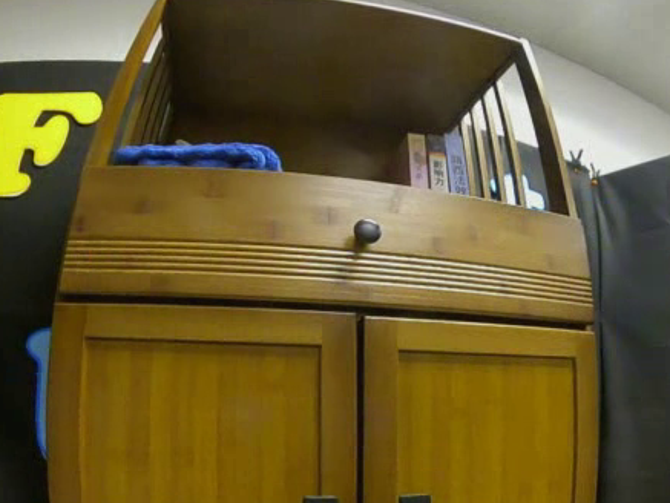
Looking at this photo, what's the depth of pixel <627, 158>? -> 185.0 centimeters
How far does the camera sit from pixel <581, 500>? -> 43.5 centimeters
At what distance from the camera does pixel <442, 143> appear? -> 90.6 centimeters
